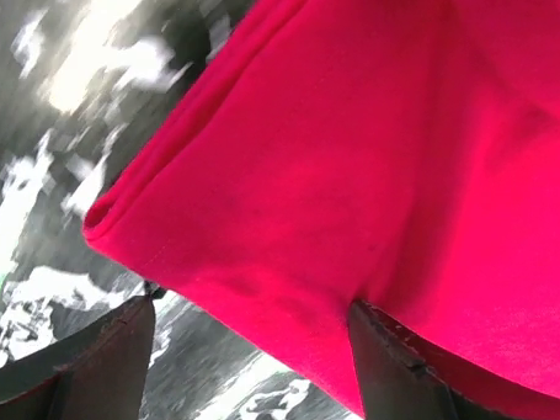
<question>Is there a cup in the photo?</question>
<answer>No, there is no cup in view.</answer>
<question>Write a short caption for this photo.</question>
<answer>Gripper fingers at the edge of folded fabric</answer>
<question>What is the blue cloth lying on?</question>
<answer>The cloth is red, on a dark marbled surface.</answer>
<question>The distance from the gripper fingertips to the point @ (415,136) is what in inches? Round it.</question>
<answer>3 inches</answer>
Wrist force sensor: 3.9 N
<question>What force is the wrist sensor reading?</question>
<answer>The wrist sensor reads 3.9 N.</answer>
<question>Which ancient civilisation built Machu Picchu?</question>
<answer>Machu Picchu was built by the Inca.</answer>
